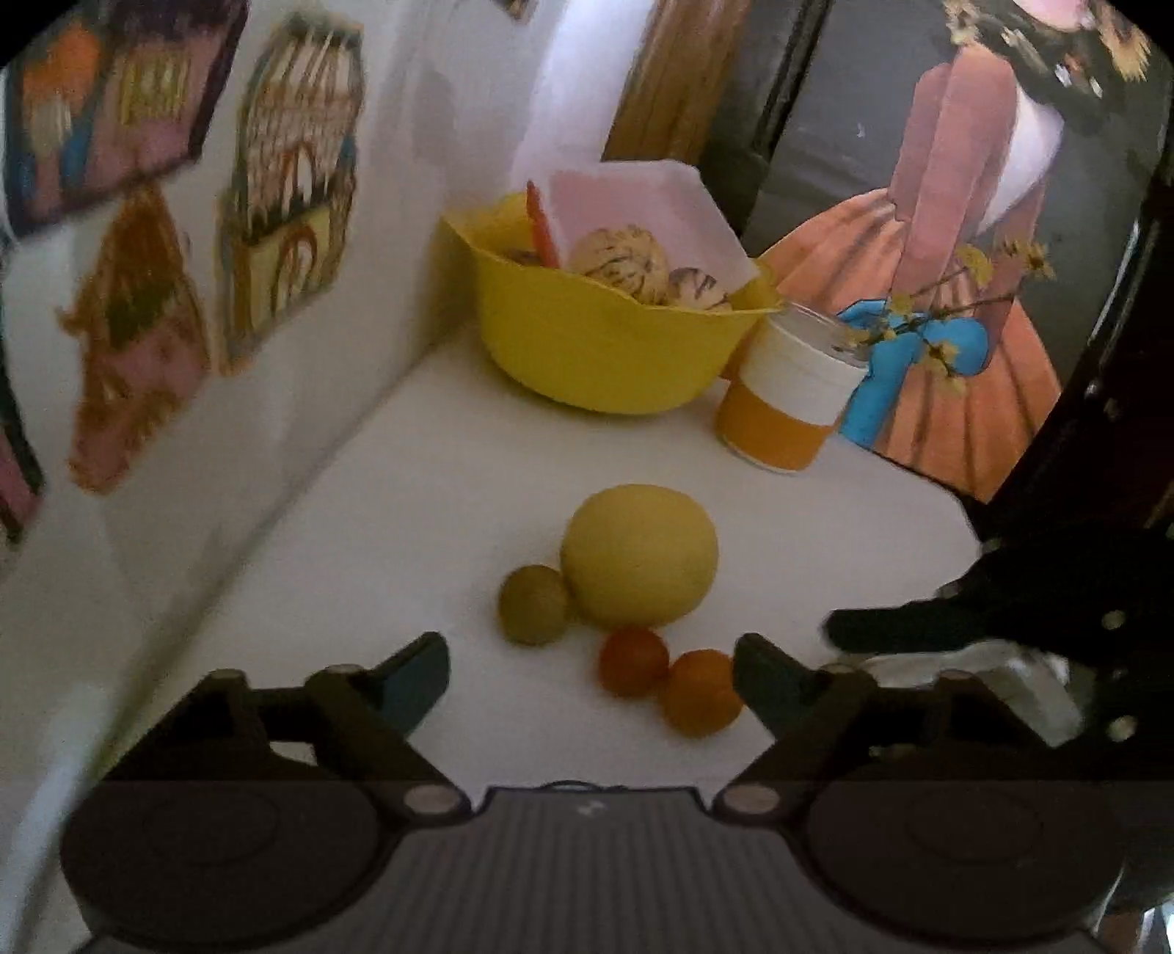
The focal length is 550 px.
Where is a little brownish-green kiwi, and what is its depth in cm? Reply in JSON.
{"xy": [534, 604], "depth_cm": 17.7}
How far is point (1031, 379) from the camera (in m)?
0.605
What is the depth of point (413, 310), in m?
0.282
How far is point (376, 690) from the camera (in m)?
0.106
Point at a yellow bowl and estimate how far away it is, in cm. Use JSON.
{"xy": [610, 353], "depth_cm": 27.4}
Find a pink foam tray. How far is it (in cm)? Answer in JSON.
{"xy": [646, 202], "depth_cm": 29.1}
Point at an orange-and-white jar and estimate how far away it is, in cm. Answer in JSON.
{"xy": [789, 401], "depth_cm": 32.0}
